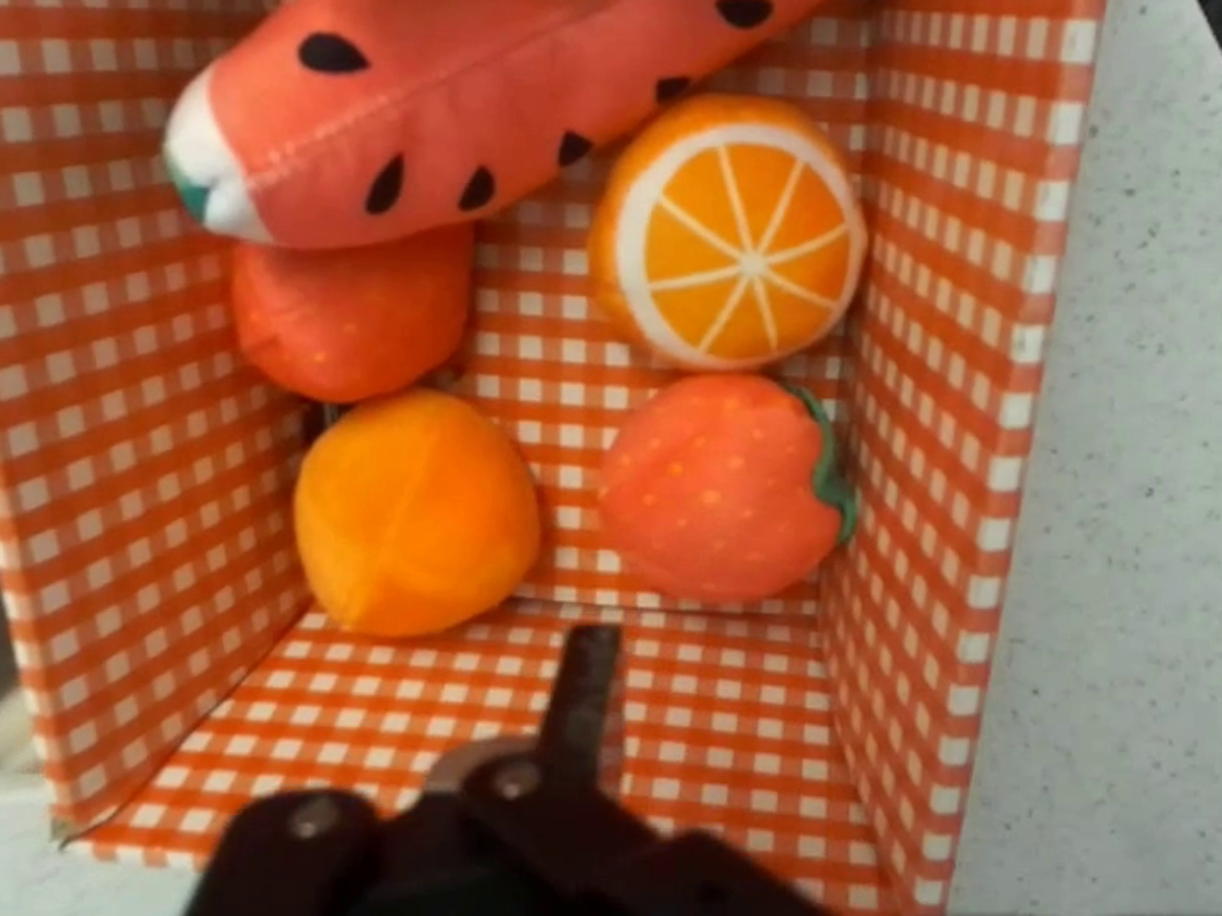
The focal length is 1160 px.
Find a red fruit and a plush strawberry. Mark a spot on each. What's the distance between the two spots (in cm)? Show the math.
Red fruit: at (355, 323), depth ≈ 24.4 cm
Plush strawberry: at (718, 487), depth ≈ 24.1 cm
Offset across the image ≈ 8.4 cm
Depth offset = 24.4 − 24.1 = 0.3 cm
Distance = √(offset across the image² + depth offset²) = √(8.4² + 0.3²) = 8.4 cm
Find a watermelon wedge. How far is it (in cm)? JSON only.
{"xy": [458, 109], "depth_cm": 20.6}
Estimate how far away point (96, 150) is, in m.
0.210
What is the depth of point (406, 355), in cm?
25.5
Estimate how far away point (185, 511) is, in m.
0.244
